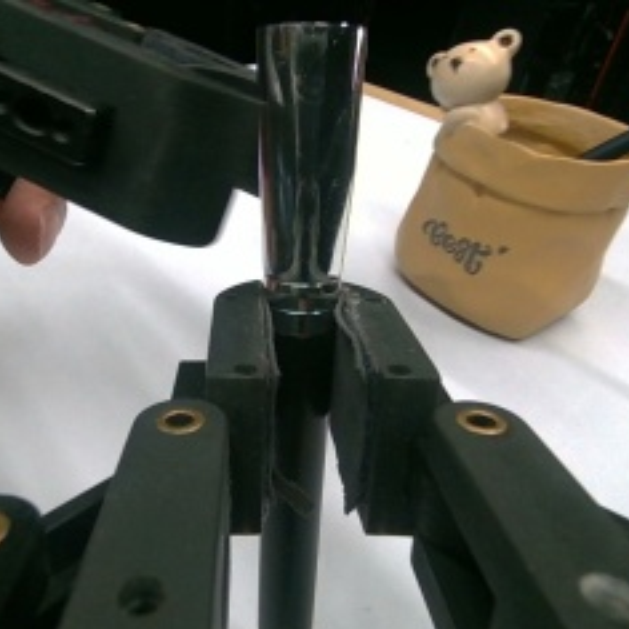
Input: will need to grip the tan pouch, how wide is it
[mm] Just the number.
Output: 74
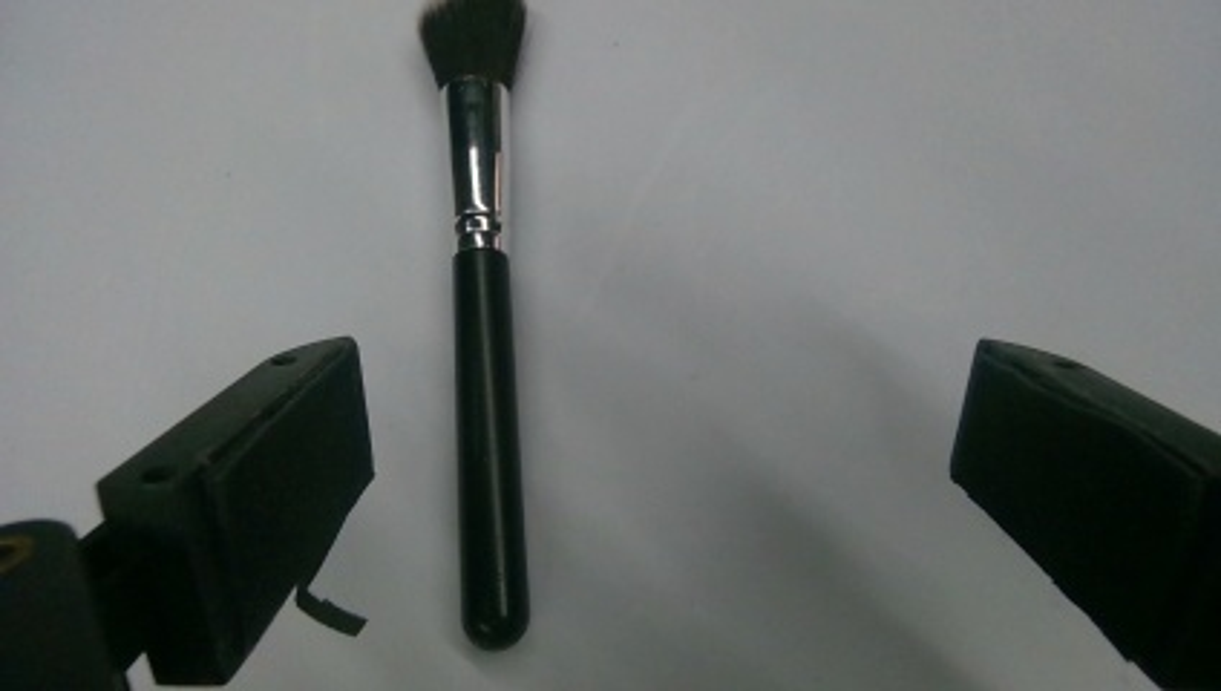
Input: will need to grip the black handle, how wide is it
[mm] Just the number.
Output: 10
